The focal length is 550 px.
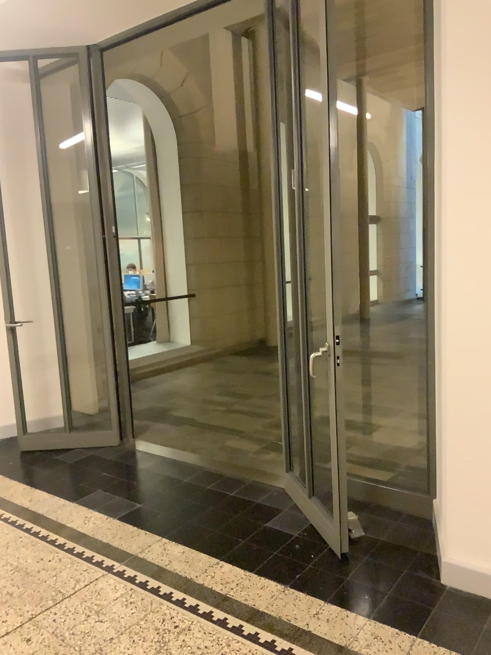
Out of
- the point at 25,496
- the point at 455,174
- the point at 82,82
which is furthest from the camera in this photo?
the point at 82,82

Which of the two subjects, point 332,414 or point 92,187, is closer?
point 332,414

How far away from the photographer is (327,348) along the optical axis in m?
2.57

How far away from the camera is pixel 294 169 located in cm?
320

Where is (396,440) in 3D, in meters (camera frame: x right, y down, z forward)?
(1.14, 0.90, 4.09)

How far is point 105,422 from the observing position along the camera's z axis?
4594mm

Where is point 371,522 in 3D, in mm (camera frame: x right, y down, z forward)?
(690, 1101, 2980)

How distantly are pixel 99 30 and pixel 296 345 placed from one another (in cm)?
278

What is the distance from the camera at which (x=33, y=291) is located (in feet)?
15.4

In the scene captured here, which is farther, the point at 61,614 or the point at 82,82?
the point at 82,82

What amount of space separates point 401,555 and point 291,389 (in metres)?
1.09

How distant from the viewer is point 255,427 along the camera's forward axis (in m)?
4.64

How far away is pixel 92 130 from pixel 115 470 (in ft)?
8.25

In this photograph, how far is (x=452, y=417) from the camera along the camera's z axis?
7.72ft

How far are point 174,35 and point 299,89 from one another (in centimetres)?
158

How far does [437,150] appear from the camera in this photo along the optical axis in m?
2.26

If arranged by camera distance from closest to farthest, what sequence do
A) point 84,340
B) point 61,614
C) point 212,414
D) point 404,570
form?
point 61,614
point 404,570
point 84,340
point 212,414

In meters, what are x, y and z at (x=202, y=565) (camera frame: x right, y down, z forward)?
(-0.21, 1.20, 2.67)

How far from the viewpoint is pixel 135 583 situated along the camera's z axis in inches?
101

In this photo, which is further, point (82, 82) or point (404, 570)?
point (82, 82)

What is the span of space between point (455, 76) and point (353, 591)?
2213mm

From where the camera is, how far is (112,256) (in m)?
4.27

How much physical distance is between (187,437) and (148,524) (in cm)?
139
